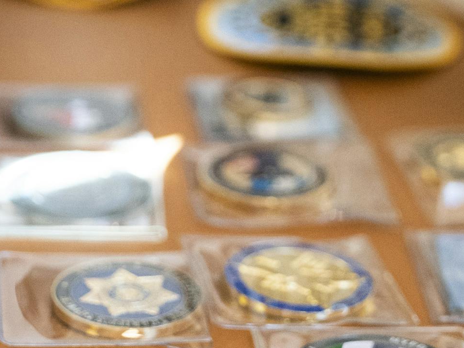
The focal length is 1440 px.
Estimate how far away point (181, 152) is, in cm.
50.5
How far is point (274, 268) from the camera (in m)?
0.425
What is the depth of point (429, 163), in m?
0.506
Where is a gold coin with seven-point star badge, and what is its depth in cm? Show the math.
Pixel: (126, 299)
Edges: (51, 296), (200, 301)
Apparent size = sqrt((200 - 51)^2 + (301 - 296)^2) = 149 px
Real size ≈ 4.1 cm
Depth = focal length * real size / apparent size = 1440 * 4.1 / 149 = 39.6 cm
